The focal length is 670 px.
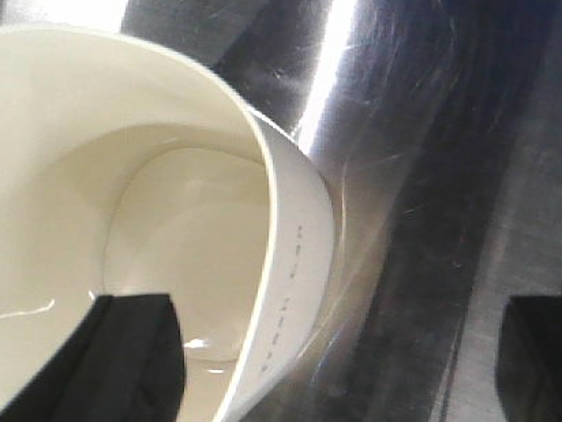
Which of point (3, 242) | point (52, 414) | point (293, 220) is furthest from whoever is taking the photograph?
point (3, 242)

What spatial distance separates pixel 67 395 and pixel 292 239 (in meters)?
0.094

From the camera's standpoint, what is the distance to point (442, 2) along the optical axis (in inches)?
10.66

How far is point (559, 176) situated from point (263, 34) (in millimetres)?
135

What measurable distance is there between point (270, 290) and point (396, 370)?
12.0cm

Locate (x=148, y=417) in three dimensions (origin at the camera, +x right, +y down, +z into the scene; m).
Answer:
(-0.015, 0.024, 0.084)

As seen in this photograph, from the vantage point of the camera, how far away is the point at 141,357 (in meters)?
0.096

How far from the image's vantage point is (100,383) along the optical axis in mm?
91

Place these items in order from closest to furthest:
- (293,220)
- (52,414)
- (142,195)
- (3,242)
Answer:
(52,414)
(293,220)
(3,242)
(142,195)

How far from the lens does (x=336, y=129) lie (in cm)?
27.8

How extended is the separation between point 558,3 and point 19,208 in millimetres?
214

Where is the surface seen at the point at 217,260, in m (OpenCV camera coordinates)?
(-0.026, 0.020, 0.288)

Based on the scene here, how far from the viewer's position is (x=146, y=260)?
0.299 metres

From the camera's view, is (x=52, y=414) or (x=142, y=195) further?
(x=142, y=195)

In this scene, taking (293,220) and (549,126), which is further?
(549,126)

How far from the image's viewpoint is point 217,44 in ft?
0.968

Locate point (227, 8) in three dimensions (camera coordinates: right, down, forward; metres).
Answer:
(-0.024, -0.088, 0.295)

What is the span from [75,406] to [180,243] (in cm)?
20.8

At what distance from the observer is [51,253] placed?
0.259 metres

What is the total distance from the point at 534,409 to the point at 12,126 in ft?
0.583

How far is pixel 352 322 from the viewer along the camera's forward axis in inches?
10.56

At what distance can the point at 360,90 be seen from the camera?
0.276m

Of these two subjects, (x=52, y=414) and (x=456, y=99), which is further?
(x=456, y=99)
